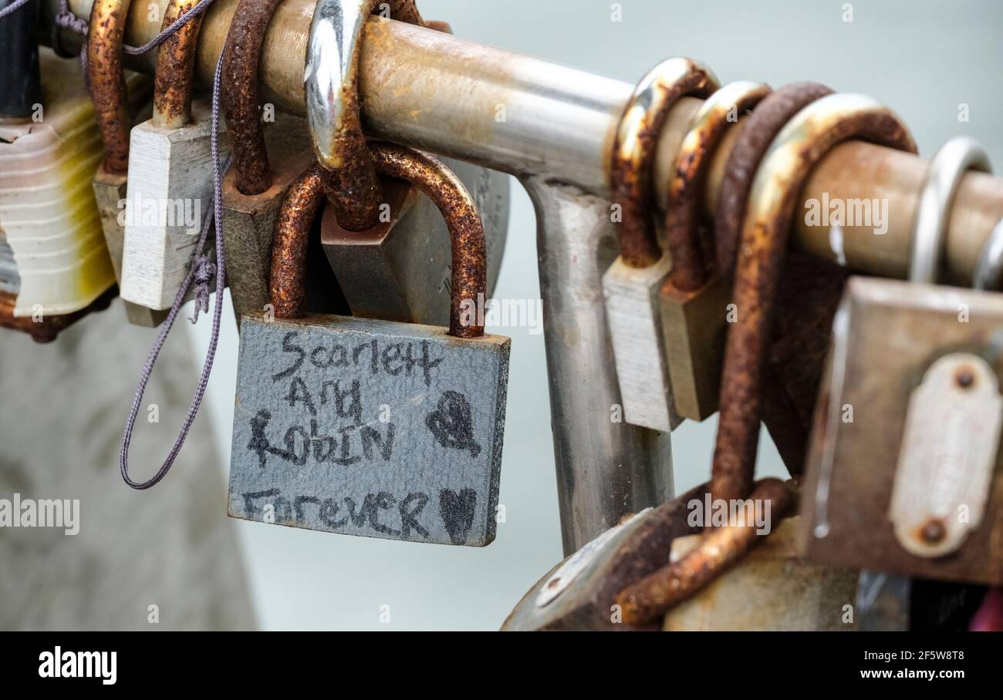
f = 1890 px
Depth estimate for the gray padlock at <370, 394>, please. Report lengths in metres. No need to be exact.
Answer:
0.29 m
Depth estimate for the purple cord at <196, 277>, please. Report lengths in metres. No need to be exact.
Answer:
0.30 m
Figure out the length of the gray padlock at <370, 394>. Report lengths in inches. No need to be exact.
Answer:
2 in
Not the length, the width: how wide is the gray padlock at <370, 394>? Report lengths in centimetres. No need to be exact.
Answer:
4 cm
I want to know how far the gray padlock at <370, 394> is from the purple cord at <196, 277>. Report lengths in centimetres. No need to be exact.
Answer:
3 cm
